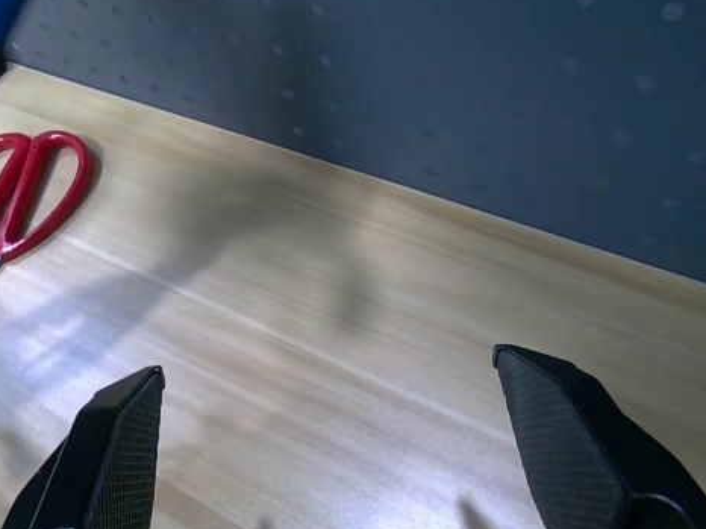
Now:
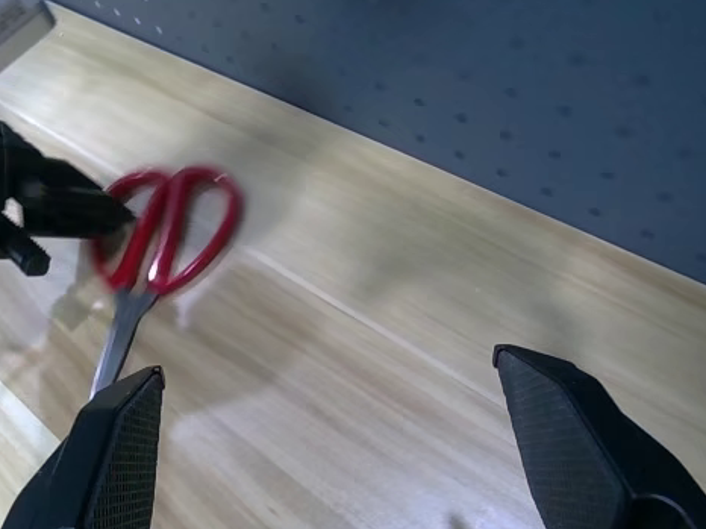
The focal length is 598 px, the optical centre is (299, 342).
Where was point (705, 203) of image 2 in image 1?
[461, 132]
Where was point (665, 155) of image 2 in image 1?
[417, 91]
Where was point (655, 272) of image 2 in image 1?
[445, 204]
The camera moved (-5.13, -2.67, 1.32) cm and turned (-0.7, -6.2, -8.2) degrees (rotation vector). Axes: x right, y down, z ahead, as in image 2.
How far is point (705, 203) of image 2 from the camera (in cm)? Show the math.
Match in image 1: (461, 132)
Lens distortion: small
Without the rotation = (461, 132) rotated by (0.7, 6.2, 8.2) degrees = (564, 147)
Parallax in x = 564 - 705 = -141 px
Pixels from centre = 564 - 299 = 265 px
Depth = (focal length * move right - pixels from centre * move ahead) / parallax = (598 * (-5.13) - 265 * 1.32) / (-141) = (-3067.74 - 349.8) / (-141) = -3417.54 / (-141) = 24.2 cm
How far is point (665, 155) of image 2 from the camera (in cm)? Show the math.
Match in image 1: (417, 91)
Lens distortion: small
Without the rotation = (417, 91) rotated by (0.7, 6.2, 8.2) degrees = (523, 99)
Parallax in x = 523 - 665 = -142 px
Pixels from centre = 523 - 299 = 224 px
Depth = (focal length * move right - pixels from centre * move ahead) / parallax = (598 * (-5.13) - 224 * 1.32) / (-142) = (-3067.74 - 295.68) / (-142) = -3363.42 / (-142) = 23.7 cm
